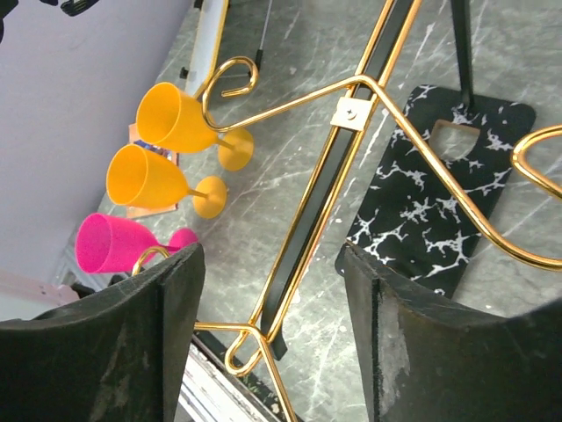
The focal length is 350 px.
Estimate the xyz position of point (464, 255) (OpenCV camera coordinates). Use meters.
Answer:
(0.193, 0.051, 0.376)

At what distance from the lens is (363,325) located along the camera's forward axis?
119 mm

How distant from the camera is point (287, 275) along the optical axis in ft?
0.614

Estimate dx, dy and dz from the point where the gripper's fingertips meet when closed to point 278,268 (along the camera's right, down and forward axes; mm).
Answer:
(-2, 16, 41)

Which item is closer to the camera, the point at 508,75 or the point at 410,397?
the point at 410,397

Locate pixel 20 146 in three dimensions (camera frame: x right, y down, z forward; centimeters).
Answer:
(-49.2, -11.4, 62.8)

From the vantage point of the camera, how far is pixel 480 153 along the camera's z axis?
1.262ft

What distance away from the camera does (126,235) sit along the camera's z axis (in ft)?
1.536

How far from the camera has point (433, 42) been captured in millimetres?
451

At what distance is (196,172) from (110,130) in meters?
0.270

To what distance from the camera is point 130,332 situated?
0.074 metres

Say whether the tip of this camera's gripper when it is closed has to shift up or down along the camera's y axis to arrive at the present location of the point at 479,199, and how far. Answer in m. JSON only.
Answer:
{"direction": "up", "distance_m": 0.027}

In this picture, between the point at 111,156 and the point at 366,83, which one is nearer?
the point at 366,83

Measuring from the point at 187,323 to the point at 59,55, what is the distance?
2.278 feet

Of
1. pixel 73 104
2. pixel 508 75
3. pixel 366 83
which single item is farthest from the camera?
pixel 73 104

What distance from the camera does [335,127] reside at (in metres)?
0.188

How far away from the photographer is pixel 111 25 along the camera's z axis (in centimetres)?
65.4

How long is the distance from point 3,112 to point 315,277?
1.965 ft

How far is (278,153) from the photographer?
1.775 feet

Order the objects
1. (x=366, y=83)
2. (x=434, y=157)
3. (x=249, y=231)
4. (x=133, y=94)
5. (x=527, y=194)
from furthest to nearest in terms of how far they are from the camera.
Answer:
(x=133, y=94) → (x=249, y=231) → (x=527, y=194) → (x=366, y=83) → (x=434, y=157)

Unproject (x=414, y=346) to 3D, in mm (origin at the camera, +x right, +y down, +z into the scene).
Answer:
(28, 30, 75)

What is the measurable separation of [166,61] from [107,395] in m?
0.767

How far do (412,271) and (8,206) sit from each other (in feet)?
2.404

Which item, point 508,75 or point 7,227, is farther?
point 7,227

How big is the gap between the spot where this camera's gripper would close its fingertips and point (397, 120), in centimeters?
8.2

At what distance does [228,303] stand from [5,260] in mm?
511

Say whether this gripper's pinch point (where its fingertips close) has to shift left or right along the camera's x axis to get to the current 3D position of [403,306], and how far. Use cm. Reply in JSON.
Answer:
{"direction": "right", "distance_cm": 3.0}
